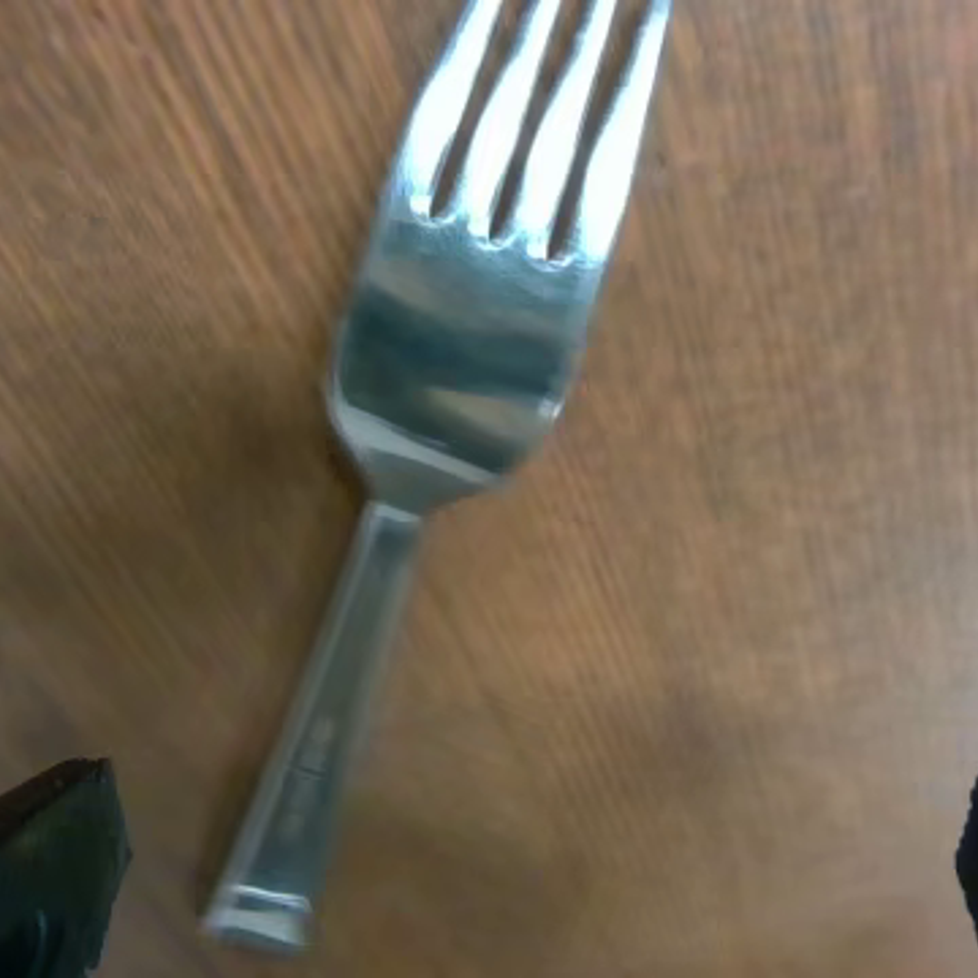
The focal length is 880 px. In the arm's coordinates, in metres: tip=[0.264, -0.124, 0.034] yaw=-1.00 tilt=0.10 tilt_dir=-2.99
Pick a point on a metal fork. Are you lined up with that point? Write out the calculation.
Metal fork: at (463, 338)
Going straight down, the gripper lands at: (548, 574)
Error right in the image ≈ -0.011 m
Error up in the image ≈ 0.038 m
Image right, in the arm's axes = (cos(yaw), sin(yaw)) = (cos(-1.00), sin(-1.00)) = (0.540, -0.841)
Image up, in the arm's axes = (-sin(yaw), cos(yaw)) = (0.841, 0.540)
Move = error right × image right + error up × image up = -0.011 × (0.540, -0.841) + 0.038 × (0.841, 0.540) = (0.026, 0.030) m
Goal = tip + move = (0.264, -0.124) + (0.026, 0.030) = (0.290, -0.094) m
Length of the move = √(0.026² + 0.030²) = 0.040 m
Lined up (within 0.02 m)? 0.040 ≥ 0.02, so no
